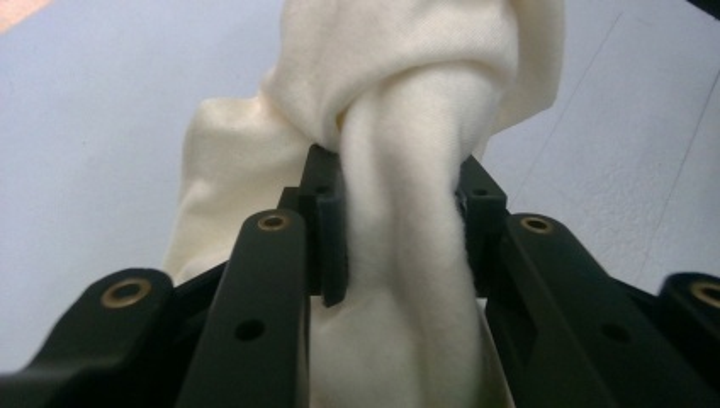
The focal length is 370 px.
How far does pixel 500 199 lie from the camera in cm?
8.6

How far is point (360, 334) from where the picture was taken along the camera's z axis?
0.092 m

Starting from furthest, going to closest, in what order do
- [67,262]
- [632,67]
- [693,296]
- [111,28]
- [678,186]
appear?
[632,67] > [678,186] > [111,28] > [67,262] > [693,296]

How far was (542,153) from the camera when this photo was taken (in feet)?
0.807

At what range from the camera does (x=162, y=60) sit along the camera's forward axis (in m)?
0.221

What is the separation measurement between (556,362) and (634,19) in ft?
1.185

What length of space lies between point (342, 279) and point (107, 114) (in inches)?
7.48

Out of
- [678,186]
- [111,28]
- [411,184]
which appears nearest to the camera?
[411,184]

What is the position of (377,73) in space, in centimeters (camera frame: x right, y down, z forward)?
(0.5, -3.4, 9.5)

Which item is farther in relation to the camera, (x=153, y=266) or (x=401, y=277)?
(x=153, y=266)

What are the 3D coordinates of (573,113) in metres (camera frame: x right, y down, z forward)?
(0.154, -0.065, 0.262)

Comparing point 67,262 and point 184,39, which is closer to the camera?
point 67,262

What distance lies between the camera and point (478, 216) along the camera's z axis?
0.086 m

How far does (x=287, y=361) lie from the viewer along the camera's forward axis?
0.162ft

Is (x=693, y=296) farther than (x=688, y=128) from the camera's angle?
No

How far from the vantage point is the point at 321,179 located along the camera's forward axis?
0.308 ft

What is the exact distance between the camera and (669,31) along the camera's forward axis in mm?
304

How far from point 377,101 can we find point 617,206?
22.3 cm

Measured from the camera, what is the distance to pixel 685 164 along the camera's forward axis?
0.265 metres

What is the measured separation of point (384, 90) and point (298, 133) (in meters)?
0.034

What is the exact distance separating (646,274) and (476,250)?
21.1 cm

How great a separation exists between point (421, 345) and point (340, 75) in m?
0.072

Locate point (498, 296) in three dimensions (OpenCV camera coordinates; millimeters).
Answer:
(32, 21, 84)
